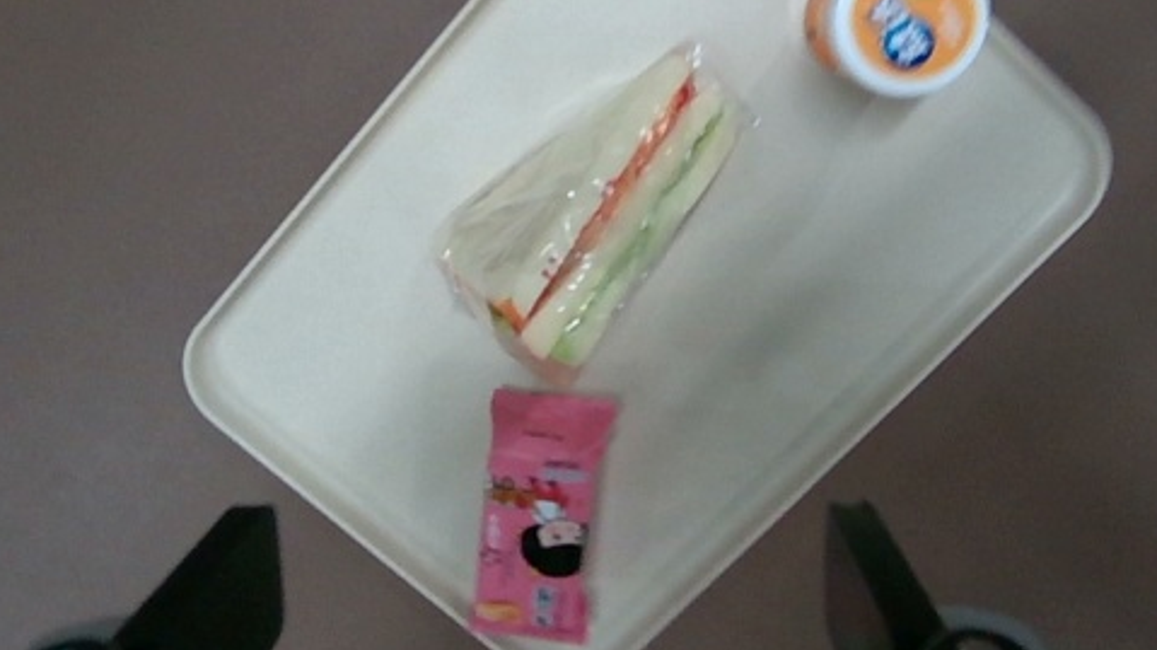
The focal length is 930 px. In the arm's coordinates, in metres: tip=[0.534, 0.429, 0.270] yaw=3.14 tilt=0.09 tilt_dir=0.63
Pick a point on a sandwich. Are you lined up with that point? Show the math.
Sandwich: at (595, 211)
Spot straight below the gripper: (639, 214)
Gap right in the image ~ -0.019 m
Gap up in the image ~ 0.001 m
Image right, in the arm's axes = (cos(yaw), sin(yaw)) = (cos(3.14), sin(3.14)) = (-1.000, 0.002)
Image up, in the arm's axes = (-sin(yaw), cos(yaw)) = (-0.002, -1.000)
Move = gap right * image right + gap up * image up = -0.019 * (-1.000, 0.002) + 0.001 * (-0.002, -1.000) = (0.019, -0.001) m
New position = tip + move = (0.534, 0.429) + (0.019, -0.001) = (0.553, 0.428) m
Distance to move = sqrt(0.019**2 + (-0.001)**2) = 0.019 m
Lined up (within 0.02 m)? 0.019 < 0.02, so yes
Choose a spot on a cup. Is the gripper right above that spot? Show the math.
Cup: at (897, 18)
Spot straight below the gripper: (639, 214)
Gap right in the image ~ 0.095 m
Gap up in the image ~ 0.079 m
Image right, in the arm's axes = (cos(yaw), sin(yaw)) = (cos(3.14), sin(3.14)) = (-1.000, 0.002)
Image up, in the arm's axes = (-sin(yaw), cos(yaw)) = (-0.002, -1.000)
Move = gap right * image right + gap up * image up = 0.095 * (-1.000, 0.002) + 0.079 * (-0.002, -1.000) = (-0.095, -0.079) m
New position = tip + move = (0.534, 0.429) + (-0.095, -0.079) = (0.439, 0.350) m
Distance to move = sqrt((-0.095)**2 + (-0.079)**2) = 0.124 m
Lined up (within 0.02 m)? 0.124 >= 0.02, so no
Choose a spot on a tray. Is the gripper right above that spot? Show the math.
Tray: at (320, 337)
Spot straight below the gripper: (639, 214)
Gap right in the image ~ -0.156 m
Gap up in the image ~ -0.065 m
Image right, in the arm's axes = (cos(yaw), sin(yaw)) = (cos(3.14), sin(3.14)) = (-1.000, 0.002)
Image up, in the arm's axes = (-sin(yaw), cos(yaw)) = (-0.002, -1.000)
Move = gap right * image right + gap up * image up = -0.156 * (-1.000, 0.002) + (-0.065) * (-0.002, -1.000) = (0.156, 0.065) m
New position = tip + move = (0.534, 0.429) + (0.156, 0.065) = (0.690, 0.494) m
Distance to move = sqrt(0.156**2 + 0.065**2) = 0.169 m
Lined up (within 0.02 m)? 0.169 >= 0.02, so no
